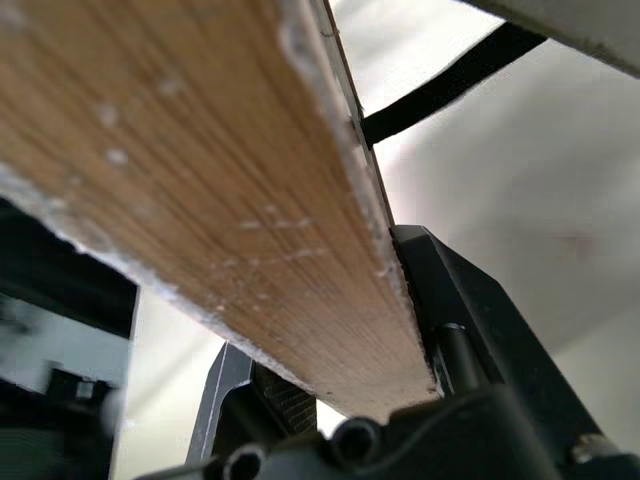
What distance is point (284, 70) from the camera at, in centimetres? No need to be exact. 4 cm.
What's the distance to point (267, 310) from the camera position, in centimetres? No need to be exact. 7 cm.
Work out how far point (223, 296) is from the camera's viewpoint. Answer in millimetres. 66 mm.
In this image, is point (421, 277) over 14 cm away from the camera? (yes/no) No.
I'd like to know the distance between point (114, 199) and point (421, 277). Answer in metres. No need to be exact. 0.05 m.
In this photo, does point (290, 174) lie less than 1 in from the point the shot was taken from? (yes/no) No.
